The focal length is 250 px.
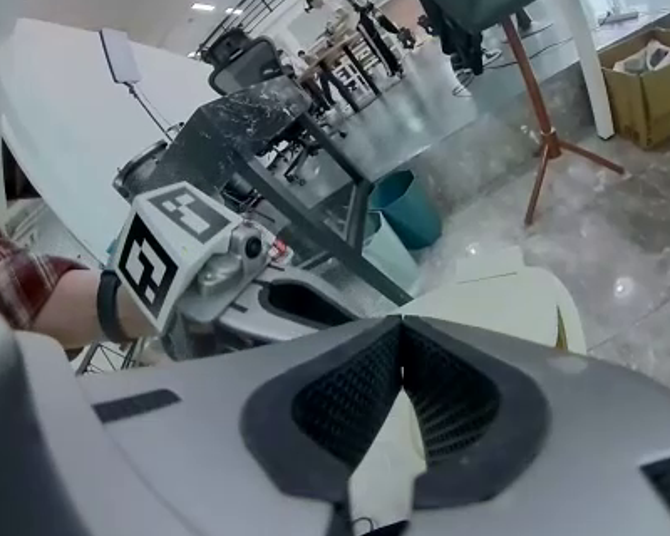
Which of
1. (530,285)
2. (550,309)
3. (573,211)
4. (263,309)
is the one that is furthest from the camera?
(573,211)

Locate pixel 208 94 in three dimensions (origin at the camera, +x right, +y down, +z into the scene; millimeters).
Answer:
(-2052, -2395, 3178)

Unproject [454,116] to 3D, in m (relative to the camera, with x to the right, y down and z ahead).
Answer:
(0.515, -0.664, 0.893)

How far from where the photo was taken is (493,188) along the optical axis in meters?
0.908

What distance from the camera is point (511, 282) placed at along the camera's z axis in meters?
0.292

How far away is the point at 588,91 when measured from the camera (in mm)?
456

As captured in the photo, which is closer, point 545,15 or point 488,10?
point 488,10

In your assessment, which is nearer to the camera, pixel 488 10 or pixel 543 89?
pixel 488 10

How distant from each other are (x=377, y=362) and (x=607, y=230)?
0.859 m

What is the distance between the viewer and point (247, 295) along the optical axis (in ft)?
0.633

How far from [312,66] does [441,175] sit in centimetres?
234.9

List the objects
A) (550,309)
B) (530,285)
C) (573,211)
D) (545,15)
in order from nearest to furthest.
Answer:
(550,309) < (530,285) < (573,211) < (545,15)

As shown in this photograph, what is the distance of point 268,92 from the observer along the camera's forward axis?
65.4cm

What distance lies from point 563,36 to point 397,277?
1532 millimetres

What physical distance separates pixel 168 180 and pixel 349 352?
701 mm

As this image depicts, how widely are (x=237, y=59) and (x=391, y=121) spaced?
1.145 meters

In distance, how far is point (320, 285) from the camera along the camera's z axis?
0.238 m

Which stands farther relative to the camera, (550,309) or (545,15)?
(545,15)

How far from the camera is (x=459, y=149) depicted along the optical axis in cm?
85.3

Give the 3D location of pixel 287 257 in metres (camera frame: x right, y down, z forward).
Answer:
(-0.176, -0.037, 0.963)

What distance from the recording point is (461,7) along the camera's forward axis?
0.298 m

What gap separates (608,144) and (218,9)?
297.89 inches

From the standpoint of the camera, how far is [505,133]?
755mm
